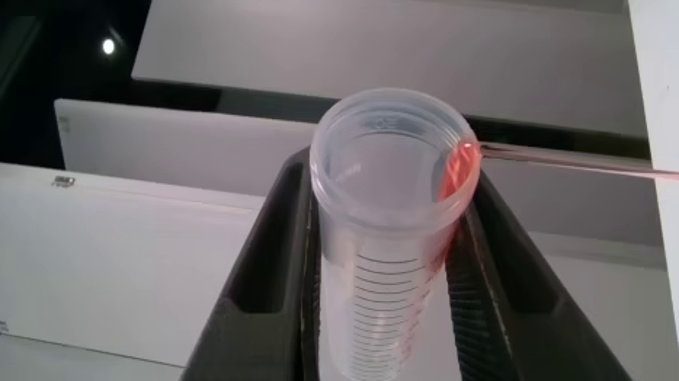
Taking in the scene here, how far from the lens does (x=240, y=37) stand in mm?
1614

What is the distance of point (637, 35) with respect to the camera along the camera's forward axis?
394 mm

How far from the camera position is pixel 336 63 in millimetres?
1568

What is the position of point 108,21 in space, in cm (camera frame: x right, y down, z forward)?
(-137.8, -101.0, 275.1)

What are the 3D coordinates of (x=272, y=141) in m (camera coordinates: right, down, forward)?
(-0.166, -0.121, 1.164)

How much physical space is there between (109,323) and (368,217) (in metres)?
1.143

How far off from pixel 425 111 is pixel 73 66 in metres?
3.044

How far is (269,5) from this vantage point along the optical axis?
161.2cm

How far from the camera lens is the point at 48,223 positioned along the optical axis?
39.03 inches

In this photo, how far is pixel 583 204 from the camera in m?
1.051

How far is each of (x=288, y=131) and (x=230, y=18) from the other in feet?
2.319

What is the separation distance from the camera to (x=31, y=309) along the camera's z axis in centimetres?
108.7

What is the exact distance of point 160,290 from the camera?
1.003m

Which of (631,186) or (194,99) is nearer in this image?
(631,186)

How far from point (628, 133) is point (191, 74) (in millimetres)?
1430

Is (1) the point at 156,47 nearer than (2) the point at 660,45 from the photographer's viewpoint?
No

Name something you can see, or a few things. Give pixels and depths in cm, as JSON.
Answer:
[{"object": "tube", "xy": [388, 258], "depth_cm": 10.0}]

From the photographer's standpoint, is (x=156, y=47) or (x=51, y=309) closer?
(x=51, y=309)
